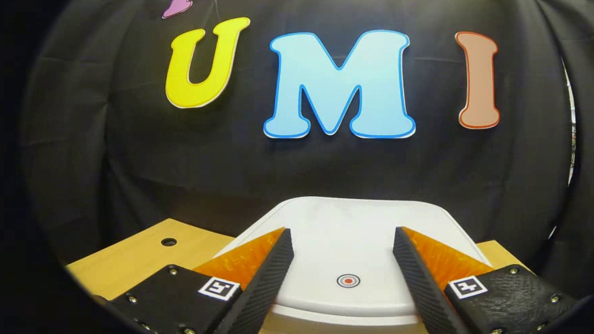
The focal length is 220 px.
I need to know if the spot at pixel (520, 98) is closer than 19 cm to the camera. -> no
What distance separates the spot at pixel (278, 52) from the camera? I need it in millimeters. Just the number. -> 459
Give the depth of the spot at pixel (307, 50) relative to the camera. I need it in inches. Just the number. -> 17.2
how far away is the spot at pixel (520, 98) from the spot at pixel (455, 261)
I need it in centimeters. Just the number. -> 64.2
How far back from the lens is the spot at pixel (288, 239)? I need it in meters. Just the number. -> 0.150
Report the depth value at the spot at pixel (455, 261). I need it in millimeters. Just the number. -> 83
